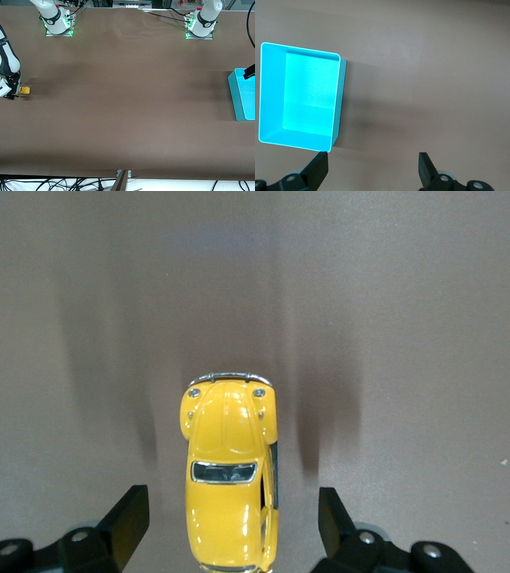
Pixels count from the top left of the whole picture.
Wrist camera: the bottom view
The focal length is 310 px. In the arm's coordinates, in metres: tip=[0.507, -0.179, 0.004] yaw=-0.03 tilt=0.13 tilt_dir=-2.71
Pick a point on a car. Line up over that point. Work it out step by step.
Car: at (231, 478)
Going straight down, the gripper lands at: (236, 495)
Gap right in the picture ≈ 0.002 m
Gap up in the picture ≈ 0.022 m
Picture right, in the arm's axes = (cos(yaw), sin(yaw)) = (cos(-0.03), sin(-0.03)) = (1.000, -0.030)
Picture up, in the arm's axes = (-sin(yaw), cos(yaw)) = (0.030, 1.000)
Move = gap right · picture right + gap up · picture up = 0.002 · (1.000, -0.030) + 0.022 · (0.030, 1.000) = (0.003, 0.022) m
Target = tip + move = (0.507, -0.179) + (0.003, 0.022) = (0.510, -0.157) m
Distance to move = √(0.003² + 0.022²) = 0.022 m
Lined up already (within 0.02 m)? 0.022 ≥ 0.02, so no
